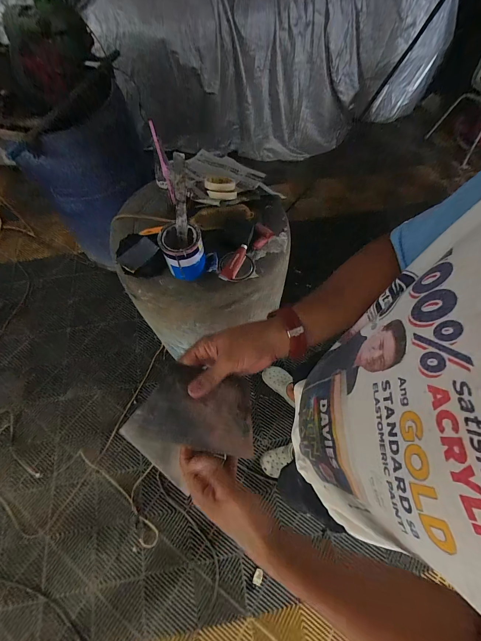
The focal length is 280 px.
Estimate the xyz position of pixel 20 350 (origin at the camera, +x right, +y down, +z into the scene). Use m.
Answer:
(-1.268, 0.174, 1.601)

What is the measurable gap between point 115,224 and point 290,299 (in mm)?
1216

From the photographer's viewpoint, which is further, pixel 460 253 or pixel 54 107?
pixel 54 107

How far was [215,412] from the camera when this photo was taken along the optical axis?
0.356m

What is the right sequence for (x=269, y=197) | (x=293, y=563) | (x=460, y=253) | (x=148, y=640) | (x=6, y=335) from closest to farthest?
1. (x=460, y=253)
2. (x=293, y=563)
3. (x=269, y=197)
4. (x=148, y=640)
5. (x=6, y=335)

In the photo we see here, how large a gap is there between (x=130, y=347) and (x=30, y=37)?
141.6cm

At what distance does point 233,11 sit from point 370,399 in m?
2.378

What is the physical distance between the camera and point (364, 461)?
11.67 inches

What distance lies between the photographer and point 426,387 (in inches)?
9.14

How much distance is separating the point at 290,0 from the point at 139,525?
118.29 inches

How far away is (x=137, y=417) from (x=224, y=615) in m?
1.190

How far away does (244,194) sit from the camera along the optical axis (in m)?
0.858

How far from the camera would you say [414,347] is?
249 mm

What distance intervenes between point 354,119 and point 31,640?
344.1 cm

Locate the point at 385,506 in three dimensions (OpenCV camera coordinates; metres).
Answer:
(0.137, 0.175, 0.261)

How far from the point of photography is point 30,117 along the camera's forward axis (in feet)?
3.387

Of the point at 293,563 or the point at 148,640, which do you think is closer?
the point at 293,563

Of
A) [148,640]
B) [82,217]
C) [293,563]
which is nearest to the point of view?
[293,563]

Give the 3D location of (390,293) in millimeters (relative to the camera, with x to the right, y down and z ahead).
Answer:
(185, -33, 341)

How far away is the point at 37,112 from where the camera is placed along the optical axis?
103.1 cm

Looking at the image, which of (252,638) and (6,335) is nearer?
(252,638)

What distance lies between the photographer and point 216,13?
64.28 inches

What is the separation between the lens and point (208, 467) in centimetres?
30.8
